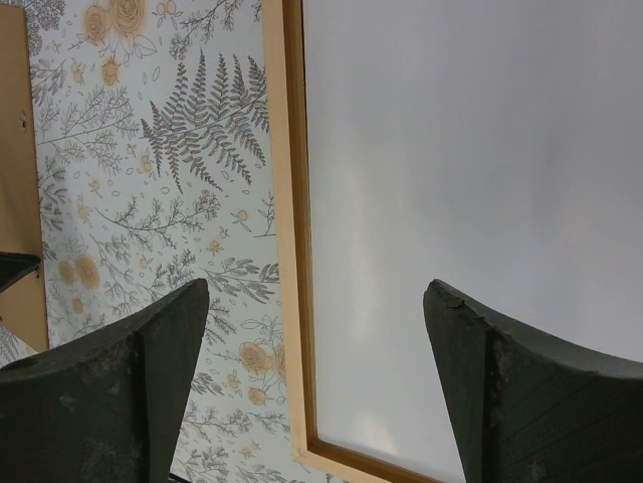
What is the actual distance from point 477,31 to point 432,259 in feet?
0.41

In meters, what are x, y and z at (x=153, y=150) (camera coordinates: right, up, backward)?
(-0.140, 0.078, -0.330)

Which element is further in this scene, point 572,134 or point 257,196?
point 257,196

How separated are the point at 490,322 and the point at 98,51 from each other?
0.38 metres

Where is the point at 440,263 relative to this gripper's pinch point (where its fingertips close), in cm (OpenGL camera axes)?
(7.6, 0.5, -9.1)

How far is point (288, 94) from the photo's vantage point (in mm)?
241

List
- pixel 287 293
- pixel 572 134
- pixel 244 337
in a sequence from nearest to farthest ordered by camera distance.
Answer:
pixel 572 134 → pixel 287 293 → pixel 244 337

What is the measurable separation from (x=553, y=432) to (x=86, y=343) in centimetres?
9.7

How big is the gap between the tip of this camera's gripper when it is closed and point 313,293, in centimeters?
14.1

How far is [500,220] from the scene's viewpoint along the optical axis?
219mm

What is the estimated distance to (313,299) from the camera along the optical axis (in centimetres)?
29.0

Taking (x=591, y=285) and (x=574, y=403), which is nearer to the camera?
(x=574, y=403)

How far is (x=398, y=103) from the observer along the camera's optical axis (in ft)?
0.75

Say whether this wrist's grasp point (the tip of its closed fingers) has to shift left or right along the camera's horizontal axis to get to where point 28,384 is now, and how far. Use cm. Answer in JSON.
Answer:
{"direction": "left", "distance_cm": 4.2}

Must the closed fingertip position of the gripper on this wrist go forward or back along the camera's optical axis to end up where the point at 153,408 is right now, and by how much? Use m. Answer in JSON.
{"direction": "back", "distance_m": 0.049}

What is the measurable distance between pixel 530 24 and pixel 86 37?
1.124 feet

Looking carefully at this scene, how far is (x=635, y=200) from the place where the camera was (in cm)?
18.8

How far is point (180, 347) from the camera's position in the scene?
0.12 meters

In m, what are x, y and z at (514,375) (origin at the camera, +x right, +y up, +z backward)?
(0.041, -0.028, -0.082)

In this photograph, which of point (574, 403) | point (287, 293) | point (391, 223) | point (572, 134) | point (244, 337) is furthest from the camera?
point (244, 337)

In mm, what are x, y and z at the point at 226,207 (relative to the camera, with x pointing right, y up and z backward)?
(-73, 28, -308)

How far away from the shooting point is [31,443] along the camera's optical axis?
0.196ft

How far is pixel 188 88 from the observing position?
29.7cm

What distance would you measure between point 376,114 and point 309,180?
2.46 inches

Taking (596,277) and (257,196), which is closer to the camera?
(596,277)

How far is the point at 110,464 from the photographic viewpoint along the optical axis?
0.264ft

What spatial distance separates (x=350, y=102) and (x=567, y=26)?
0.377 ft
